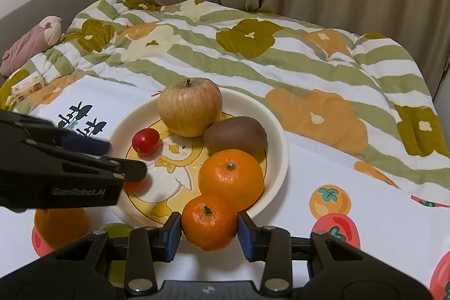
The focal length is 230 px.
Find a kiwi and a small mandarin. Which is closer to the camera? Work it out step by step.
Kiwi: pixel (234, 135), depth ≈ 23.0 cm
Small mandarin: pixel (208, 222), depth ≈ 12.7 cm
Depths: 12.7 < 23.0
Closer to the camera: small mandarin
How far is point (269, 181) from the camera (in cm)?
21.3
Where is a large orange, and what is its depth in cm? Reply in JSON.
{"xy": [230, 180], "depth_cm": 18.9}
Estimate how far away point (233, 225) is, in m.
0.13
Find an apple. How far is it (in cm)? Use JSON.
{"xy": [190, 106], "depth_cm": 23.4}
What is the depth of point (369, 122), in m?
0.48
